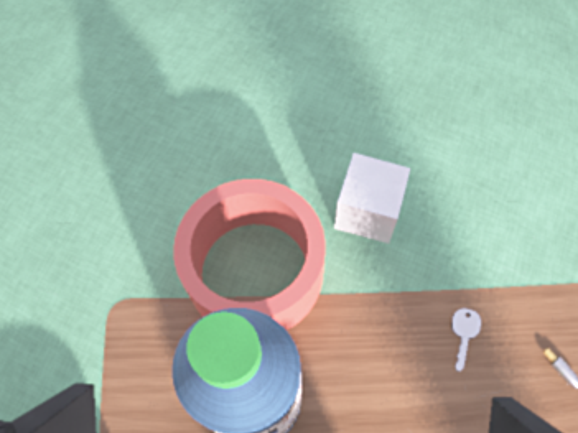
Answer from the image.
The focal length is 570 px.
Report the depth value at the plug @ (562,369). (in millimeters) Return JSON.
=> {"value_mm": 361}
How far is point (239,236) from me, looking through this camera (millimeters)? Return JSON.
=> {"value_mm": 422}
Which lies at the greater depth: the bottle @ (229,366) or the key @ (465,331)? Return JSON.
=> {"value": "key"}
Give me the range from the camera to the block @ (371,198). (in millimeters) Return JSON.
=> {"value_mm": 387}
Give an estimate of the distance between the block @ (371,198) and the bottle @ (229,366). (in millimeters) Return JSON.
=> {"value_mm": 195}
